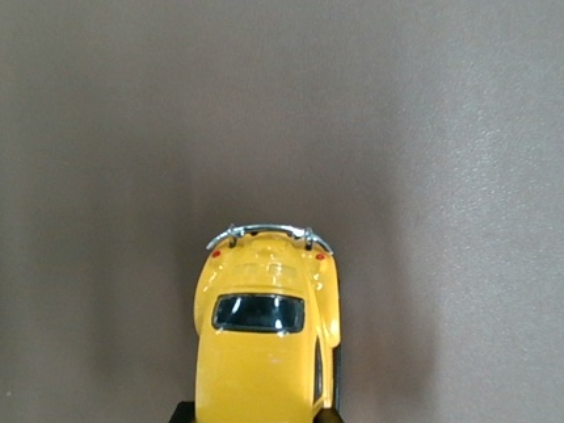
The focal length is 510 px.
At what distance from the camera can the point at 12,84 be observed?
180mm

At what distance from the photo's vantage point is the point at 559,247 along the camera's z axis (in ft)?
0.510

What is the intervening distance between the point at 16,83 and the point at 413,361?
0.166 meters

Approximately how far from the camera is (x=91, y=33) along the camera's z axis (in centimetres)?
17.5

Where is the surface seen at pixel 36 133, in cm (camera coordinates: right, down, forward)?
(-8.6, -2.7, 18.0)

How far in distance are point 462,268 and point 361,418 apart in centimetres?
6.1

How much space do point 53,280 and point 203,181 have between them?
0.219ft

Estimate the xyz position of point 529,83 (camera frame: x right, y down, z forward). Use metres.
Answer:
(0.075, -0.039, 0.154)

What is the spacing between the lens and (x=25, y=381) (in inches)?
7.33

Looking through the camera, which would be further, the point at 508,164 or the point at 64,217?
the point at 64,217

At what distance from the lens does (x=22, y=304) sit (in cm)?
18.5

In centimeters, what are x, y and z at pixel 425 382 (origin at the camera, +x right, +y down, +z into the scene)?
(4.7, 5.7, 16.4)

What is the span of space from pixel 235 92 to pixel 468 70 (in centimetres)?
7.4

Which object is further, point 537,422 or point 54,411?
point 54,411

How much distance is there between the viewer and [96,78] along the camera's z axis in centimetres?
17.5

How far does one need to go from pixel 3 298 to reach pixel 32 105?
71mm

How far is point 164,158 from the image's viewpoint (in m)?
0.173

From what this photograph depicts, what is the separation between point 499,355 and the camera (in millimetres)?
160

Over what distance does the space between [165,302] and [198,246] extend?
23mm

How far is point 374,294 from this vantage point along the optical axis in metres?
0.165
